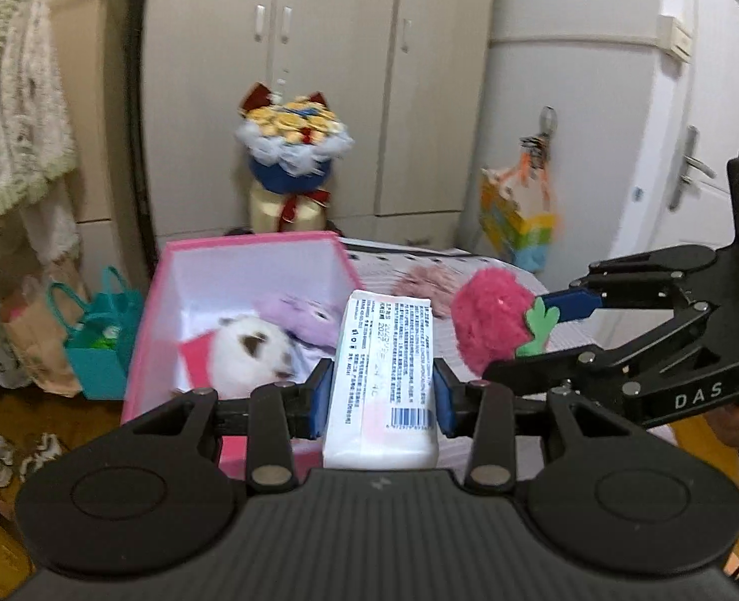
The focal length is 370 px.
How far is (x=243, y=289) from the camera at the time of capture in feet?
1.479

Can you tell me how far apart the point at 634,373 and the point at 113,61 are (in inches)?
52.89

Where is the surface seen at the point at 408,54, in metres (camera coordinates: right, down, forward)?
(0.114, -0.729, 0.938)

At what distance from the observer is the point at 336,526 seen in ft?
0.158

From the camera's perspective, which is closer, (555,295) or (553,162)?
(555,295)

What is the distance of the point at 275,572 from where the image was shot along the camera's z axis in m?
0.039

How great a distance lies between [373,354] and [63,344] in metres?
1.067

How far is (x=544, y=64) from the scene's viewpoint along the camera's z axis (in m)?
0.823

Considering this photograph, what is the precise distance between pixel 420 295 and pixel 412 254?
19.0cm

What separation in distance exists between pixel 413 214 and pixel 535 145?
1.665ft

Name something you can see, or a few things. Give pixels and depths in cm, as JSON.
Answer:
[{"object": "purple plush", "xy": [300, 317], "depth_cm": 40.2}, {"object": "white plush", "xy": [247, 354], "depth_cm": 29.9}, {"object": "pink box", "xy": [150, 322], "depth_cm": 28.6}, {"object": "flower bouquet", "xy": [292, 146], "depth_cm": 73.0}, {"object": "colourful bag", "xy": [518, 221], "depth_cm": 86.3}, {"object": "white tissue pack", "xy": [385, 372], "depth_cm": 14.1}]

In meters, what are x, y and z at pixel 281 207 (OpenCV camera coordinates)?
(-0.211, -0.221, 0.861)

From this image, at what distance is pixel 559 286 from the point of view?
3.003 feet

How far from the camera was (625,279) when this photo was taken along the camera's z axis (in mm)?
172

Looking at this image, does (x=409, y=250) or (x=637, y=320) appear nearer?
(x=409, y=250)

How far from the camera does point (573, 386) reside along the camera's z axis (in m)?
0.131

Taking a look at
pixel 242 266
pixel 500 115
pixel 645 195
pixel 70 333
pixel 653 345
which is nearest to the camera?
pixel 653 345

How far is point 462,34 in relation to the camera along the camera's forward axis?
94.3cm
